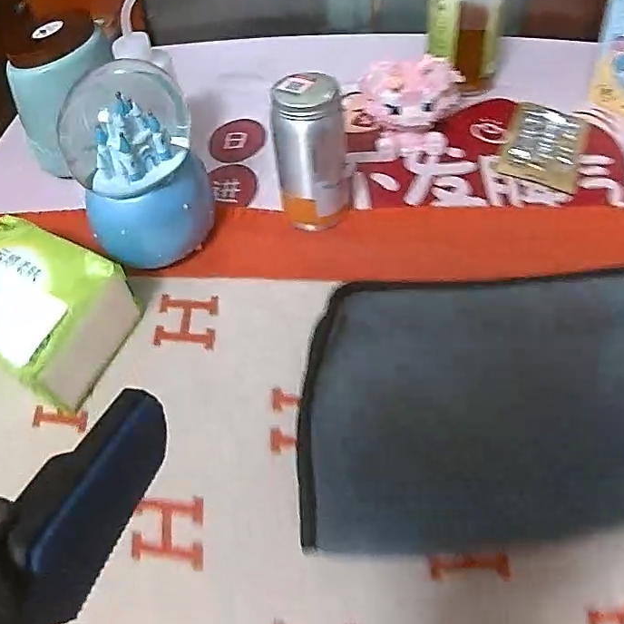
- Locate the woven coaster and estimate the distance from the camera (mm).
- can't see any woven coaster
- Point to a blue snow globe, then give the depth in mm.
- column 146, row 169, 365 millimetres
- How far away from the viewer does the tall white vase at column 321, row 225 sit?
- no tall white vase in view
- Locate the pink block toy and estimate the distance from the camera (mm).
- column 409, row 101, 456 millimetres
- please estimate depth for the grey towel at column 513, row 395
- approximately 331 millimetres
- Any green tissue pack in view? Write 1 for yes and 0 for no.
- 1
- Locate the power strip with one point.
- power strip not found
